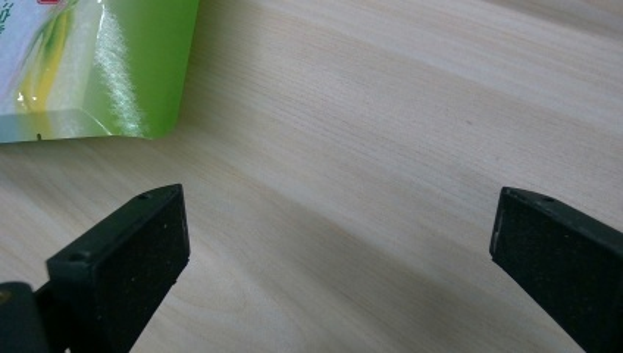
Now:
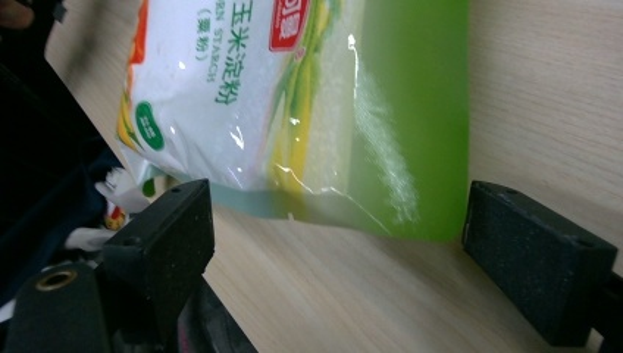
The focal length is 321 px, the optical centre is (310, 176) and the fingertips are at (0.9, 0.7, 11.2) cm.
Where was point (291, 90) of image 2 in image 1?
[49, 33]
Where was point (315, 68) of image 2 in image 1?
[70, 16]
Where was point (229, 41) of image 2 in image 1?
out of view
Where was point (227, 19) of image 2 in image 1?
out of view
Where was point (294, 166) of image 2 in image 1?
[41, 91]
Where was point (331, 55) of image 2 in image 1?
[84, 6]
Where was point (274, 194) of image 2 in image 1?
[22, 117]
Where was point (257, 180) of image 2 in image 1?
[5, 105]
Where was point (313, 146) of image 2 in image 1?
[60, 74]
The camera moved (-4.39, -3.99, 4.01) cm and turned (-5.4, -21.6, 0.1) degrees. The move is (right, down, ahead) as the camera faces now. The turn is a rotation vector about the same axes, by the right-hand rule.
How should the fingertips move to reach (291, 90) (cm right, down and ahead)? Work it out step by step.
Same point in image 1: (49, 33)
Lens distortion: small
Corrected for the turn = (49, 33) rotated by (5.4, 21.6, -0.1) degrees = (202, 27)
Shift in x = 202 - 291 = -89 px
Pixels from centre = 202 - 310 = -108 px
Depth = (focal length × move right - pixels from centre × move ahead) / shift = (321 × (-4.39) - (-108) × 4.01) / (-89) = (-1409.19 - (-433.08)) / (-89) = -976.11 / (-89) = 11.0 cm
Right of the camera = (x - centre x) × depth / focal length = (291 - 310) × 11.0 / 321 = -0.7 cm
Down from the camera = (y - centre y) × depth / focal length = (90 - 176) × 11.0 / 321 = -2.9 cm
Offset = (right, down, depth) - fingertips = (-0.7, -2.9, 11.0) - (0.9, 0.7, 11.2) = (-1.6, -3.6, -0.2) cm
Between the fingers? no
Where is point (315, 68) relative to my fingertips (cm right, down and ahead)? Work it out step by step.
Same point in image 1: (70, 16)
Lens distortion: small
Corrected for the turn = (70, 16) rotated by (5.4, 21.6, -0.1) degrees = (216, 9)
Shift in x = 216 - 315 = -99 px
Pixels from centre = 216 - 310 = -94 px
Depth = (focal length × move right - pixels from centre × move ahead) / shift = (321 × (-4.39) - (-94) × 4.01) / (-99) = (-1409.19 - (-376.94)) / (-99) = -1032.25 / (-99) = 10.4 cm
Right of the camera = (x - centre x) × depth / focal length = (315 - 310) × 10.4 / 321 = 0.2 cm
Down from the camera = (y - centre y) × depth / focal length = (68 - 176) × 10.4 / 321 = -3.5 cm
Offset = (right, down, depth) - fingertips = (0.2, -3.5, 10.4) - (0.9, 0.7, 11.2) = (-0.7, -4.2, -0.8) cm
Between the fingers? no
